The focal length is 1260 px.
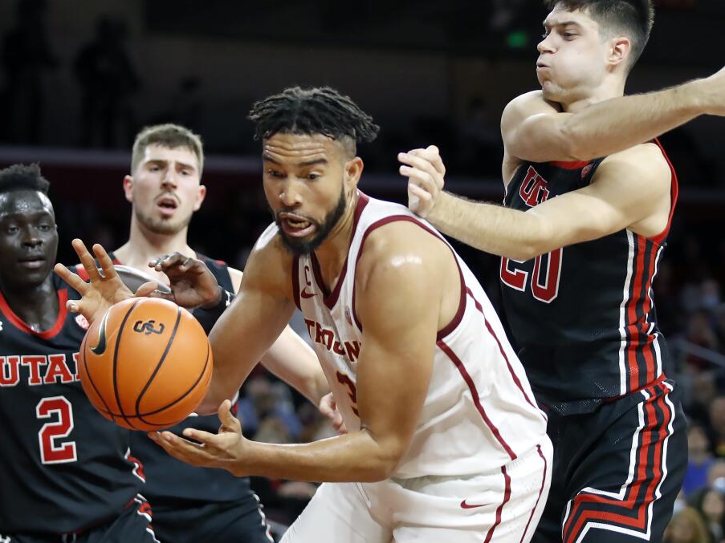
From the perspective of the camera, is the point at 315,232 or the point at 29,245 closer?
the point at 315,232

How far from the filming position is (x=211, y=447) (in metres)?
3.38

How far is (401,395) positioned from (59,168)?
14.7 metres

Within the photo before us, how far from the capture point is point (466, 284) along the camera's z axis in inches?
149

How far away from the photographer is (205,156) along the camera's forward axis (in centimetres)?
1829

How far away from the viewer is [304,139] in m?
3.61

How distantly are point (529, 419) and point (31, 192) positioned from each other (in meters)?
2.21

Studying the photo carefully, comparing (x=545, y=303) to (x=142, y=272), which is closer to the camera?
(x=545, y=303)

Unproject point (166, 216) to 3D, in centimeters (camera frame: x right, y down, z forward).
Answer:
(-91, -25, 582)

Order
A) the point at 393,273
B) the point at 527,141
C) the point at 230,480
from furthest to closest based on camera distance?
the point at 230,480, the point at 527,141, the point at 393,273

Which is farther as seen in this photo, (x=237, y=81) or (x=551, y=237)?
(x=237, y=81)

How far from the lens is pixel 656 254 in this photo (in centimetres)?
438

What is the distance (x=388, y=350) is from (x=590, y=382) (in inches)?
42.5

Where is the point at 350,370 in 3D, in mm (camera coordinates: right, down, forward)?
(-38, 307, 3924)

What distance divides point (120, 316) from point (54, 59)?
598 inches

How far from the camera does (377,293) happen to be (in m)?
3.55

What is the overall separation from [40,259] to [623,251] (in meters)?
2.21

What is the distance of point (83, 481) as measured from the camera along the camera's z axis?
4811 mm

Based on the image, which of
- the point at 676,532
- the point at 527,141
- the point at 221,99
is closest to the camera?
the point at 527,141

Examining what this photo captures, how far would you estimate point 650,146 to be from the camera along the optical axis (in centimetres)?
438

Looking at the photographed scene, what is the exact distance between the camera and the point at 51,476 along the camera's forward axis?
4.77 meters

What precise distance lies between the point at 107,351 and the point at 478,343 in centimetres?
111

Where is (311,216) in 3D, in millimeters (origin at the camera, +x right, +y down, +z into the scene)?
(-146, -159, 3632)
